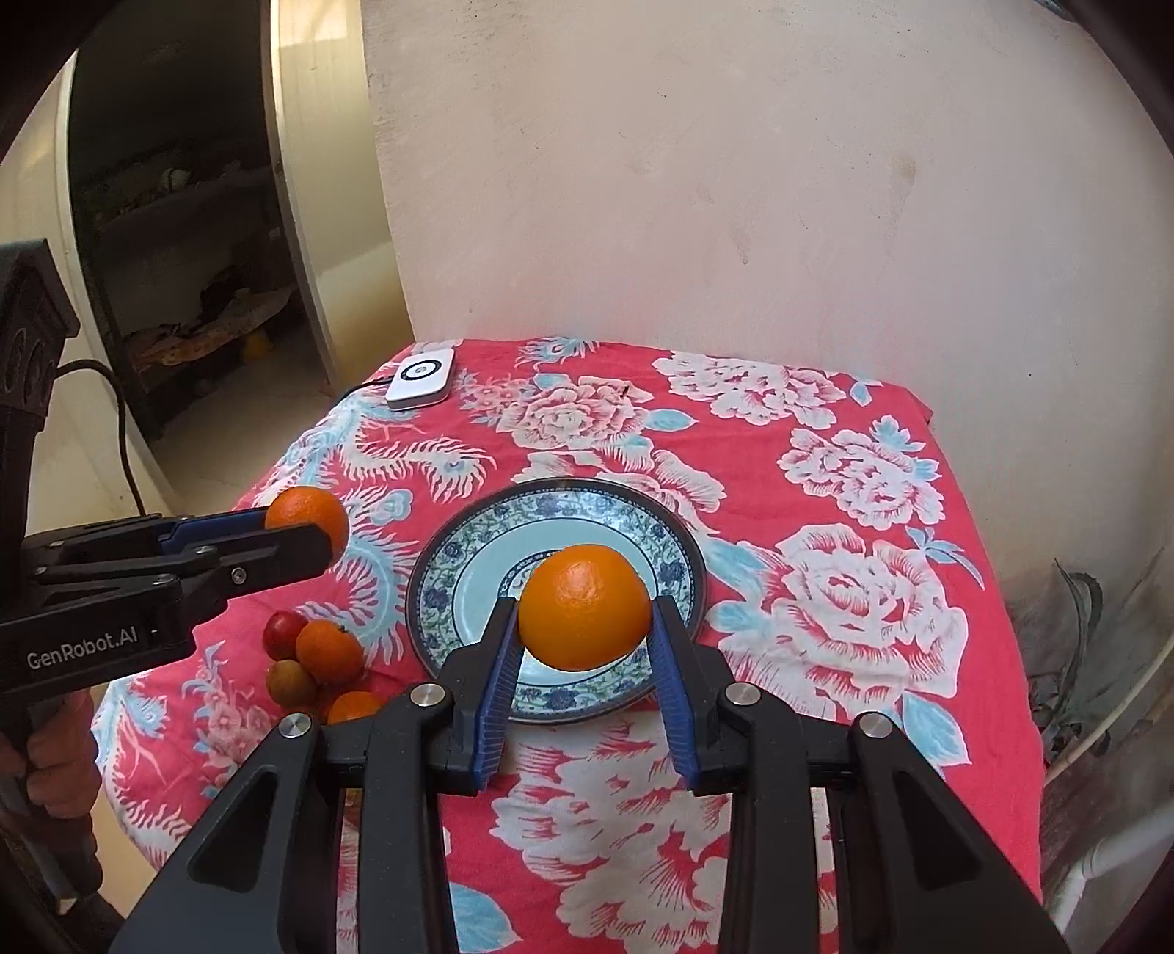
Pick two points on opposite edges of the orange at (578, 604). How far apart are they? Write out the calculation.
Actual span: about 3.0 cm
Endpoints: (553, 554), (607, 662)
Span in the image = sqrt((607 - 553)^2 + (662 - 554)^2) = 121 px
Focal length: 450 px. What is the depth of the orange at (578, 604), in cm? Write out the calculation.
Distance = focal length * actual span / span in the image = 450 * 3.0 / 121 = 11.2 cm
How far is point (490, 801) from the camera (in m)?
0.15
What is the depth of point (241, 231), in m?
1.97
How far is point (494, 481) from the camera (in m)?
0.30
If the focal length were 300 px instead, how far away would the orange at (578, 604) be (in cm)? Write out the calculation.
Distance = focal length * actual span / span in the image = 300 * 3.0 / 121 = 7.4 cm
